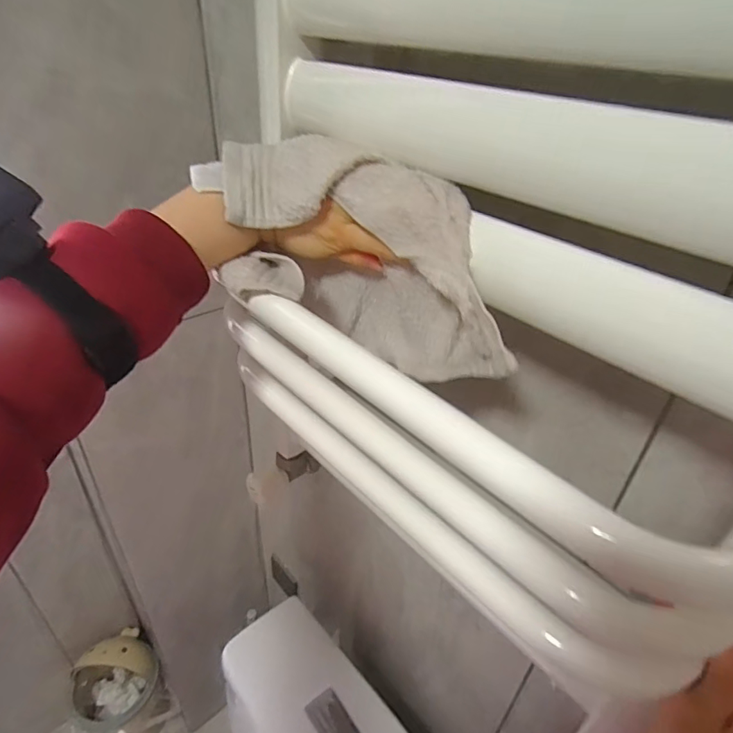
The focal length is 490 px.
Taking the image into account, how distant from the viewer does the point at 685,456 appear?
1.028 ft

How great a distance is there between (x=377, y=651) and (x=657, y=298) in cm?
77.4

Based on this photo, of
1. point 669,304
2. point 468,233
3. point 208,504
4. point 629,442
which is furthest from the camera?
point 208,504

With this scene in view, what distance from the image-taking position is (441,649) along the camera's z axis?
63.7 cm

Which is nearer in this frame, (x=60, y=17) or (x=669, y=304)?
(x=669, y=304)

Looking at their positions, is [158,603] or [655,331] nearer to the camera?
[655,331]

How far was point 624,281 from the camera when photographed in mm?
254

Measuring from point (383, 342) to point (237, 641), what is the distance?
22.87 inches

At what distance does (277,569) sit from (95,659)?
0.504 m

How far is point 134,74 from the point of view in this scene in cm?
52.3

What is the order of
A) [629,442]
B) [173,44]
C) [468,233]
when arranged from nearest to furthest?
[468,233]
[629,442]
[173,44]

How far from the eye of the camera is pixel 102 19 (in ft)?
1.584

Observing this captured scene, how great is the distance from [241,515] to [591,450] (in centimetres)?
77.4

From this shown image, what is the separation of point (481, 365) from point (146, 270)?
20.5 centimetres

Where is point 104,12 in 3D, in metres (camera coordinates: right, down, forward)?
(-0.255, -0.345, 0.481)

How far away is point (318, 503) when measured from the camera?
76.3 centimetres

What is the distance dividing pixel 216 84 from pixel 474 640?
28.34 inches

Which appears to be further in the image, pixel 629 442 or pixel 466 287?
pixel 629 442

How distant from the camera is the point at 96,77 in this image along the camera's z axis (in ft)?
1.648

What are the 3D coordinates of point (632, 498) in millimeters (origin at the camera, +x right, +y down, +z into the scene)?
(191, 95, 355)

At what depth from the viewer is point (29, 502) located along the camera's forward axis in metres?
0.226

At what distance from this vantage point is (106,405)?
0.737 metres

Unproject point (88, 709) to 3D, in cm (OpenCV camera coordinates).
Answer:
(-63.7, 78.6, 113.2)
